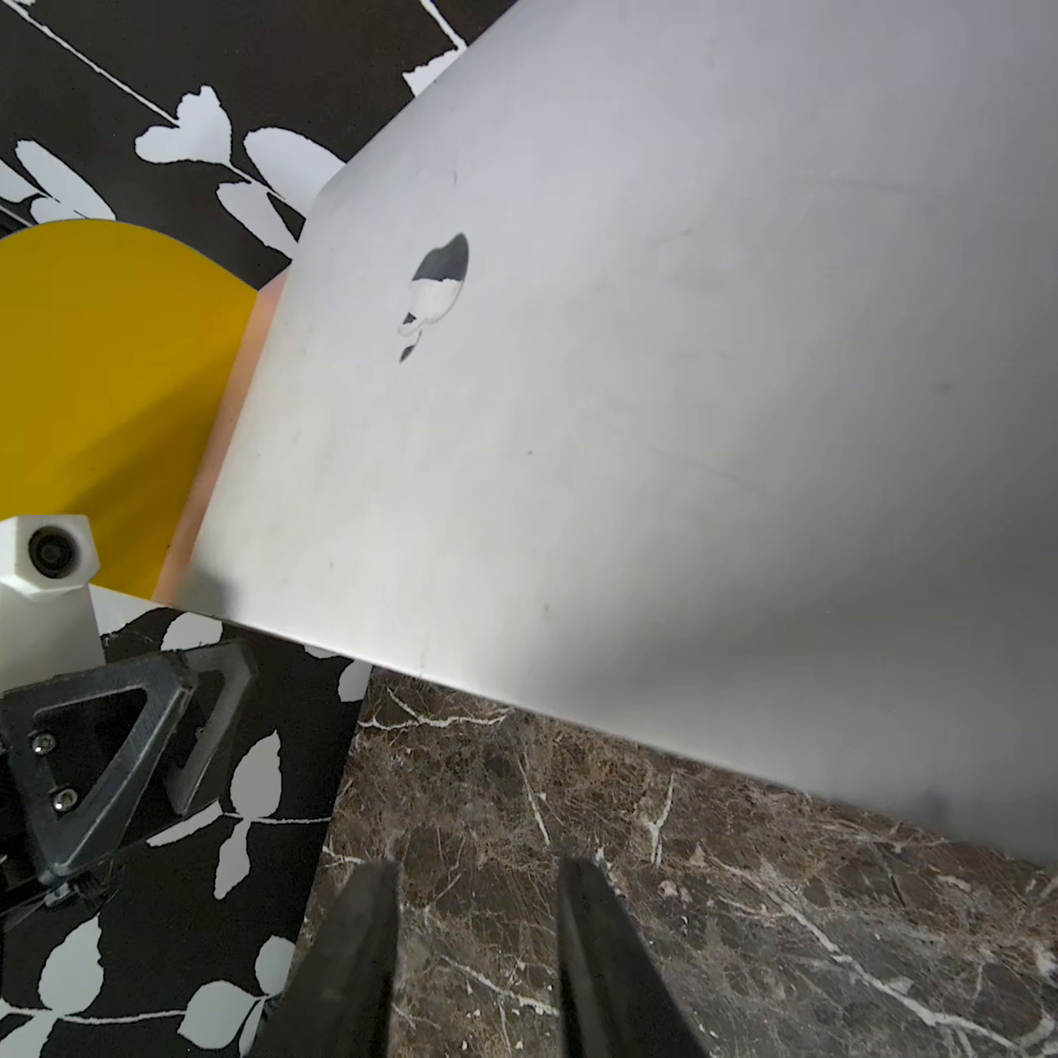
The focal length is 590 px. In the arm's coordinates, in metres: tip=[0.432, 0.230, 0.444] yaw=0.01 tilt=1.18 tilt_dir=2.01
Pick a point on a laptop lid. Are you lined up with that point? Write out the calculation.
Laptop lid: pixel (729, 412)
Spot straight below the gripper: (984, 918)
Gap right in the image: about 0.054 m (measured in the arm's xy plane; from this camera angle, the point appears left of the landing spot)
Gap up in the image: about 0.065 m
Image right, in the arm's axes = (cos(yaw), sin(yaw)) = (cos(0.01), sin(0.01)) = (1.000, 0.010)
Image up, in the arm's axes = (-sin(yaw), cos(yaw)) = (-0.010, 1.000)
Move = gap right * image right + gap up * image up = 0.054 * (1.000, 0.010) + 0.065 * (-0.010, 1.000) = (0.053, 0.066) m
New position = tip + move = (0.432, 0.230) + (0.053, 0.066) = (0.485, 0.296) m
Distance to move = sqrt(0.053^2 + 0.066^2) = 0.085 m
Lined up (within 0.02 m)? 0.085 >= 0.02, so no
